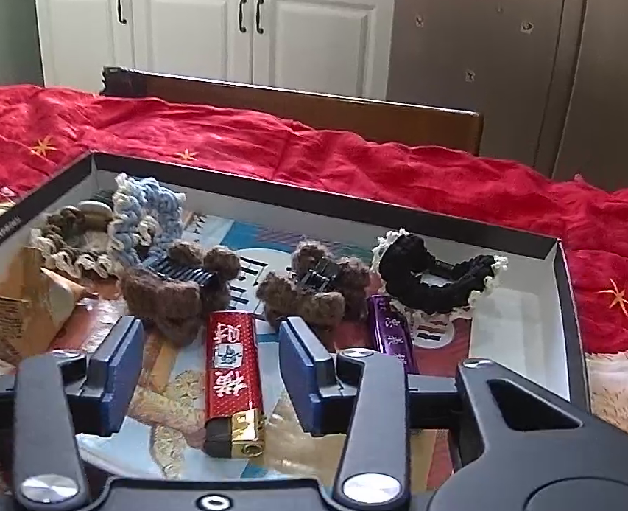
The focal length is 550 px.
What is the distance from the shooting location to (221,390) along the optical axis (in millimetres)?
230

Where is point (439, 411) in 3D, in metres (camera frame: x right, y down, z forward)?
(0.023, 0.028, 0.094)

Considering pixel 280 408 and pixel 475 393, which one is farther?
pixel 280 408

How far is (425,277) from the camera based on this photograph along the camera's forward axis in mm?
297

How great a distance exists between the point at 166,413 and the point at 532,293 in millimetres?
219

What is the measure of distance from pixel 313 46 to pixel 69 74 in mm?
971

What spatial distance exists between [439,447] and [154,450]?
0.12m

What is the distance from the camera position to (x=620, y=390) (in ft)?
0.84

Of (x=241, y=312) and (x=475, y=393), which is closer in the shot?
(x=475, y=393)

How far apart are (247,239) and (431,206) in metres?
0.15

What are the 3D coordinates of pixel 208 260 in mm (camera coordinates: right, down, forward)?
(-53, 3, 276)

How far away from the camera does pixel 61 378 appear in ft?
0.27

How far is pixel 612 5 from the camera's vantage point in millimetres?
1004

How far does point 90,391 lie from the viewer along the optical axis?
9.1 cm

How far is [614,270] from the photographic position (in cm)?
34.3

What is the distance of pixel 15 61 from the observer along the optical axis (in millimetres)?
1887

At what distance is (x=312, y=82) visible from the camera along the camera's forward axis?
1657 millimetres

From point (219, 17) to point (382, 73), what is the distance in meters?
0.55

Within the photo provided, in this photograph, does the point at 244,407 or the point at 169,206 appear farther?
the point at 169,206

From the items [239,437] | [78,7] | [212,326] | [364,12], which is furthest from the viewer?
[78,7]

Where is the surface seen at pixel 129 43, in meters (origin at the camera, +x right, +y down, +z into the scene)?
(-0.625, -0.735, 1.724)

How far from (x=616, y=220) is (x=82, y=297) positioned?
1.306ft

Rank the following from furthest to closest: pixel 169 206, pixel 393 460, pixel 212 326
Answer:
pixel 169 206, pixel 212 326, pixel 393 460
